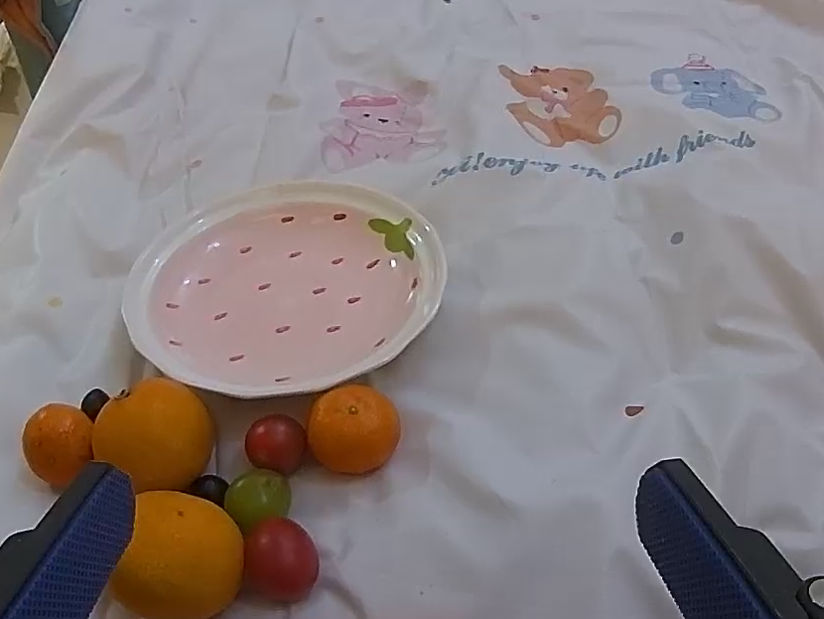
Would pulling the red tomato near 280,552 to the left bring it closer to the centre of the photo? No
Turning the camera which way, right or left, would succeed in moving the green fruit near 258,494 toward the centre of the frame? Left
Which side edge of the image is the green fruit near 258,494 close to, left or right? Left
